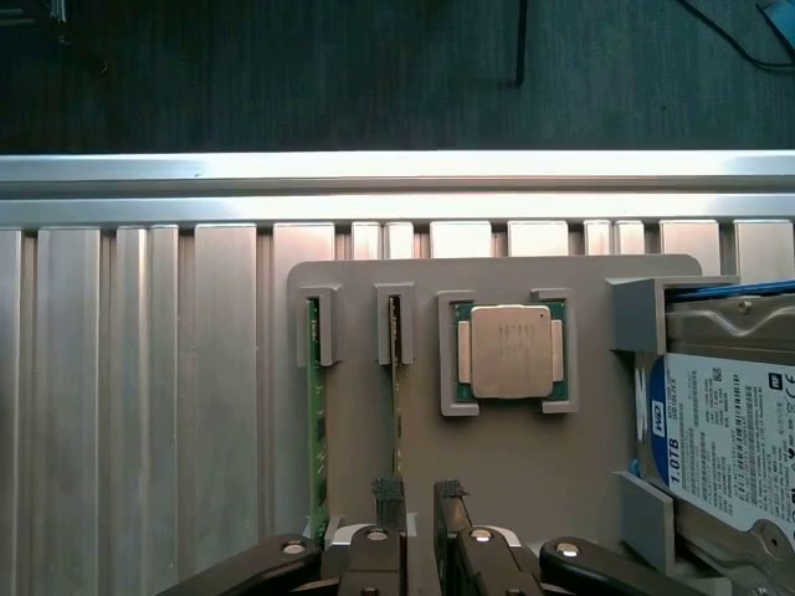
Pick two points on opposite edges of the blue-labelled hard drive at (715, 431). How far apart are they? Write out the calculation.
Physical span ≈ 10.5 cm
Edge pixels: (715, 287), (715, 564)
Apparent span = 564 − 287 = 277 px
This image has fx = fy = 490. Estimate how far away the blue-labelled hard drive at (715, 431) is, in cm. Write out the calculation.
Depth = focal length × physical span ÷ apparent span = 490 × 10.5 ÷ 277 = 18.6 cm
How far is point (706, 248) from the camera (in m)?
0.25
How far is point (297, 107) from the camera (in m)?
1.11
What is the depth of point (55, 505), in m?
0.24
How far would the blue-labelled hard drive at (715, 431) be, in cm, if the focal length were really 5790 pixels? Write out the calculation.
Depth = focal length × physical span ÷ apparent span = 5790 × 10.5 ÷ 277 = 219.5 cm
